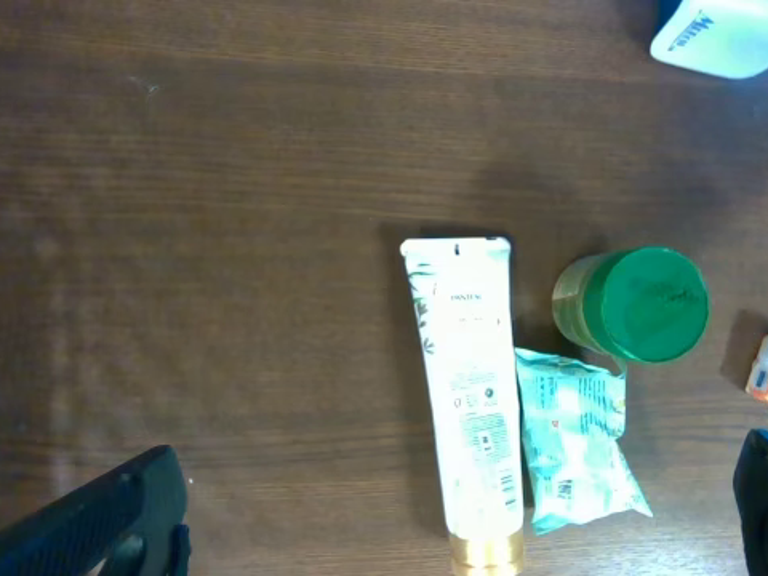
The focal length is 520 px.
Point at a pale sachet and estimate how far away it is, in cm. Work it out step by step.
Pixel: (576, 440)
Edges: (564, 357), (592, 520)
Size in the image = √((592 − 564)² + (520 − 357)²) = 165 px
Actual size ≈ 11.1 cm
Distance = focal length × actual size / size in the image = 520 × 11.1 / 165 = 35.0 cm
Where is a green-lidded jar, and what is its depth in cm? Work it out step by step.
Pixel: (648, 304)
Edges: (631, 250), (631, 360)
Size in the image = 360 − 250 = 110 px
Actual size ≈ 6.2 cm
Distance = focal length × actual size / size in the image = 520 × 6.2 / 110 = 29.3 cm
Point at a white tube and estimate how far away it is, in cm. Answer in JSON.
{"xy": [463, 392], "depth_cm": 32.6}
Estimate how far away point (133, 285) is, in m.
0.334
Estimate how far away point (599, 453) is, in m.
0.329
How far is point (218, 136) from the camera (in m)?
0.343
